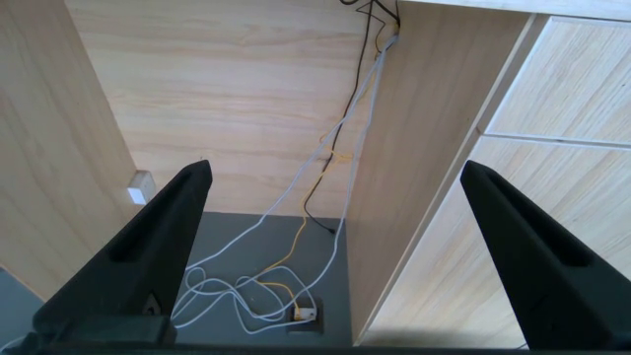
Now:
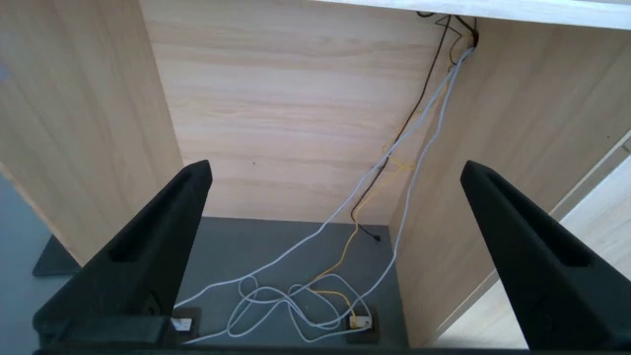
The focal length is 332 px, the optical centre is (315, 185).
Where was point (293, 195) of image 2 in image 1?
[244, 188]
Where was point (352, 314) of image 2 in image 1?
[295, 305]
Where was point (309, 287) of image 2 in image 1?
[256, 279]
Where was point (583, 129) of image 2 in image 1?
[454, 111]
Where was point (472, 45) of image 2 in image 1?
[396, 33]
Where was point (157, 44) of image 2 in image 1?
[84, 33]
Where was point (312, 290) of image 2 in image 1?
[259, 282]
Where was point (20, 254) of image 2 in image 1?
out of view
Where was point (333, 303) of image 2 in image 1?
[279, 295]
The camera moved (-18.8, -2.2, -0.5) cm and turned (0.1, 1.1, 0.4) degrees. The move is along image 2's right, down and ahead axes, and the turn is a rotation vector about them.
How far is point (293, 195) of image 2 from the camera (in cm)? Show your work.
In image 1: (244, 188)
Lens distortion: small
Without the rotation = (244, 188) rotated by (-0.1, -1.1, -0.4) degrees = (237, 189)
Shift in x = 237 - 293 = -56 px
Pixels from centre = 237 - 315 = -78 px
Depth = (focal length × move right - pixels from centre × move ahead) / shift = (332 × (-18.8) - (-78) × (-0.5)) / (-56) = (-6241.6 - 39) / (-56) = -6280.6 / (-56) = 112.2 cm
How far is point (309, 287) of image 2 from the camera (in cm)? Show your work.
In image 1: (256, 279)
Lens distortion: small
Without the rotation = (256, 279) rotated by (-0.1, -1.1, -0.4) degrees = (250, 280)
Shift in x = 250 - 309 = -59 px
Pixels from centre = 250 - 315 = -65 px
Depth = (focal length × move right - pixels from centre × move ahead) / shift = (332 × (-18.8) - (-65) × (-0.5)) / (-59) = (-6241.6 - 32.5) / (-59) = -6274.1 / (-59) = 106.3 cm
